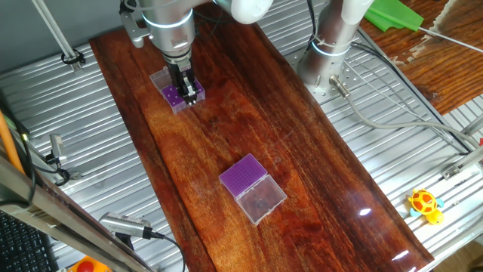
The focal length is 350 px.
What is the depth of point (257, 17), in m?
0.659
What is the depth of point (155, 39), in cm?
72.6
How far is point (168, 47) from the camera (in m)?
0.732
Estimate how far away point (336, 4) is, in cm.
92.6
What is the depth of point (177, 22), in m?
0.679
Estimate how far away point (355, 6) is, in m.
0.897
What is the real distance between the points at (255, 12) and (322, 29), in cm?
44.2
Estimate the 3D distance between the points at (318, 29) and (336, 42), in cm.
6.8
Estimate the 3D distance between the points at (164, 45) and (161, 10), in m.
0.096
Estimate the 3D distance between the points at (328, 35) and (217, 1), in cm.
47.1
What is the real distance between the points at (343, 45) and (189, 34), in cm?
52.6
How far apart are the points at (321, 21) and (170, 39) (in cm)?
49.8
